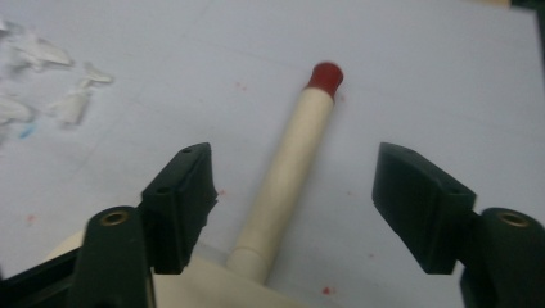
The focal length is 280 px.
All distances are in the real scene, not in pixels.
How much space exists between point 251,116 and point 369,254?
11.1 cm

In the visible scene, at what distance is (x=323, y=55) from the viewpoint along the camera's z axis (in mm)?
221

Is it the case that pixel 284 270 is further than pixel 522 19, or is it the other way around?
pixel 522 19

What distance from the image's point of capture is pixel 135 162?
16.8cm

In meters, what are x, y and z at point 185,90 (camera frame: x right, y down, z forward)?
(-0.061, -0.044, 0.196)

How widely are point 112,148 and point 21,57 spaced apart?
113 mm

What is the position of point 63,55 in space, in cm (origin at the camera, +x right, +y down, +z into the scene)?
(-15.5, -7.3, 20.6)

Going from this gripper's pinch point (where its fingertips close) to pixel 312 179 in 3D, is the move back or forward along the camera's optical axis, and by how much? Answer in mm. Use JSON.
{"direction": "forward", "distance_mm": 57}

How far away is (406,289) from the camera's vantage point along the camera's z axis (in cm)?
14.2

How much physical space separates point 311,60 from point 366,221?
0.419 ft

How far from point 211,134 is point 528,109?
0.232 m

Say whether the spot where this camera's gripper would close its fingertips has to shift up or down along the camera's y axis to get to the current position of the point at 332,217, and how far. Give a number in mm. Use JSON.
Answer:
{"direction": "down", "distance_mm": 30}

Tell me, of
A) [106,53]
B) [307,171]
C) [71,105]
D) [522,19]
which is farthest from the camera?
[522,19]

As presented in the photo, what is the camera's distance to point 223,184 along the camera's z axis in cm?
16.4

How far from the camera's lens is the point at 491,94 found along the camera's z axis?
0.693ft

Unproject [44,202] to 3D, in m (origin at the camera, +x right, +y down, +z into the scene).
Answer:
(-0.125, 0.027, 0.153)

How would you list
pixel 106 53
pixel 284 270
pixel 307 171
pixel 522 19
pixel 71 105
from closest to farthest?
1. pixel 284 270
2. pixel 307 171
3. pixel 71 105
4. pixel 106 53
5. pixel 522 19

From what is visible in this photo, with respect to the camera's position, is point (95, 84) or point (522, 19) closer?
point (95, 84)

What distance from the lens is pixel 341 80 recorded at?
7.53 inches

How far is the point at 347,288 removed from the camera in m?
0.141

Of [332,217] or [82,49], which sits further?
[82,49]

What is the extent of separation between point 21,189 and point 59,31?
135 mm

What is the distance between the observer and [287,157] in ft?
0.525

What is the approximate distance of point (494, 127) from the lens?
0.643 ft

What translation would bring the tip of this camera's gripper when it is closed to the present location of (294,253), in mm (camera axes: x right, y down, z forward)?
(3, 46, 36)

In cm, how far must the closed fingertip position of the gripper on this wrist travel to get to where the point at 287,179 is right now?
4.2
